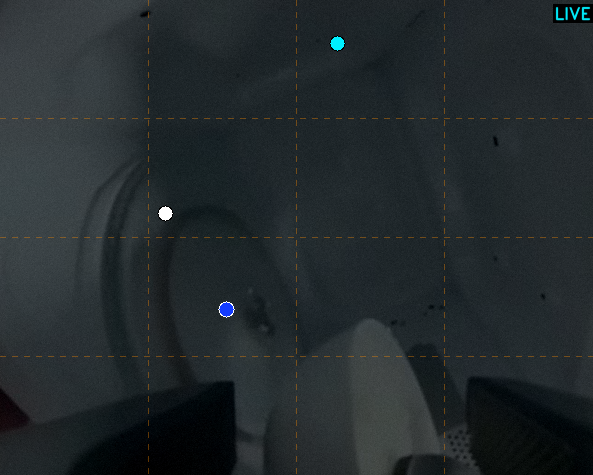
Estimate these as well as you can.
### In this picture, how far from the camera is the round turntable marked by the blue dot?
167 mm

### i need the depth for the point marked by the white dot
145 mm

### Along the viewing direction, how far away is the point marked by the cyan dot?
186 mm

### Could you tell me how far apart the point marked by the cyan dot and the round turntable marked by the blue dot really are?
204 mm

